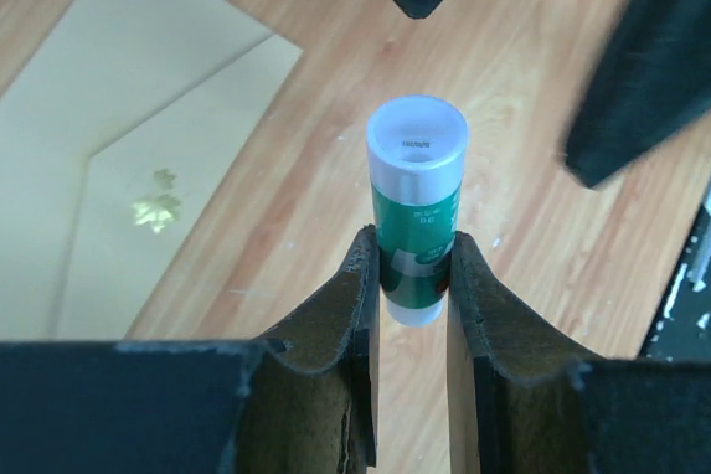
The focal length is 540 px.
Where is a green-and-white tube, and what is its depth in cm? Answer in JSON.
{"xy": [416, 127], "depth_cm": 10.2}
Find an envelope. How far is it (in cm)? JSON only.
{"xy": [36, 245], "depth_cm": 26.5}
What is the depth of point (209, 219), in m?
0.29
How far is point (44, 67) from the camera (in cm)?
27.1
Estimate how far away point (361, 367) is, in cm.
6.6
